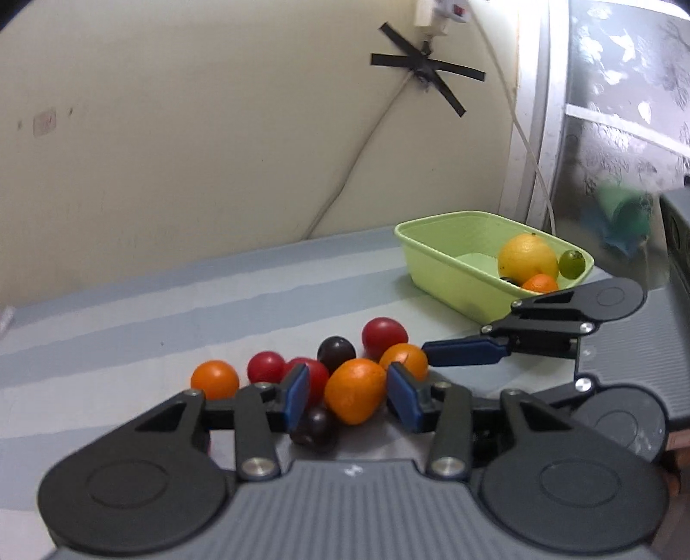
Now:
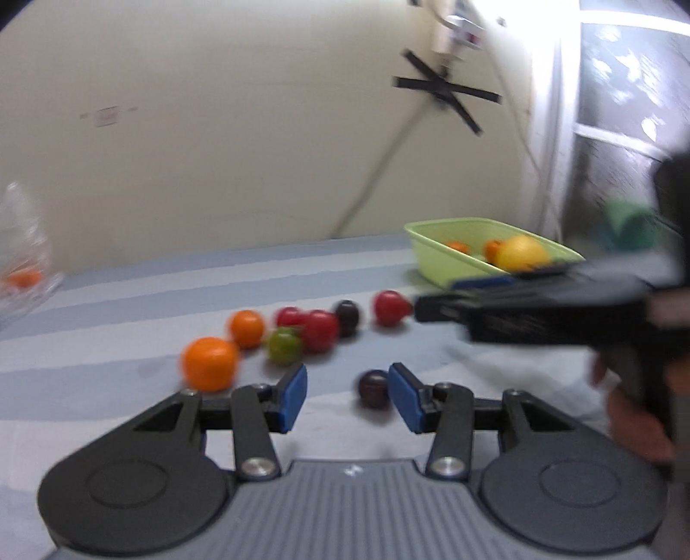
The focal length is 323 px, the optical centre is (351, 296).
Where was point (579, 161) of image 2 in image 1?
[569, 142]
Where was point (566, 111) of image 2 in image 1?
[554, 90]
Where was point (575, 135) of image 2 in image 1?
[565, 115]
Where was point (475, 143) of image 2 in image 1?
[459, 123]
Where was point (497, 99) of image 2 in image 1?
[482, 77]
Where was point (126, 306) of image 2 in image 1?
[80, 347]
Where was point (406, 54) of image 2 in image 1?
[385, 28]
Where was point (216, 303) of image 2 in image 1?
[178, 339]
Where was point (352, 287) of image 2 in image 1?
[335, 306]
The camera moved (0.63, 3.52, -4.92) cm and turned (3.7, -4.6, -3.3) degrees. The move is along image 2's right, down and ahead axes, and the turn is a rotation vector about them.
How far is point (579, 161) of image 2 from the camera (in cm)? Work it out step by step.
Match in image 1: (569, 142)
Lens distortion: too large to triangulate
Depth ≈ 49.0 cm
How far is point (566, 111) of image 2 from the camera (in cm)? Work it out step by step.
Match in image 1: (554, 90)
Lens distortion: too large to triangulate
Depth ≈ 46.9 cm
